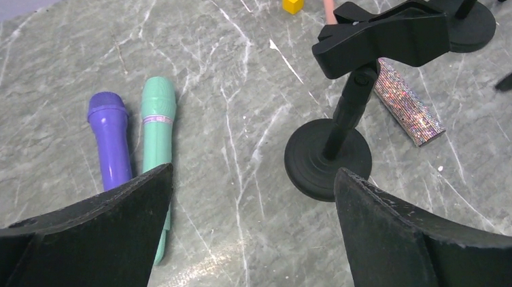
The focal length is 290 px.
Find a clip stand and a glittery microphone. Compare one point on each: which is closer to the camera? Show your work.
Clip stand: pixel (470, 17), depth ~ 45.7 cm
Glittery microphone: pixel (423, 126), depth ~ 35.8 cm
Compare the depths: 35.8 < 45.7
Answer: glittery microphone
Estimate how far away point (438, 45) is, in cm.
16.6
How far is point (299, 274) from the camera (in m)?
0.324
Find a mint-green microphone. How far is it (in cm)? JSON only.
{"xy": [158, 94], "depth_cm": 38.1}
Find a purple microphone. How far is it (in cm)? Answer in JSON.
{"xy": [106, 112], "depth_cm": 36.9}
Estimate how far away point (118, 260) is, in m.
0.094
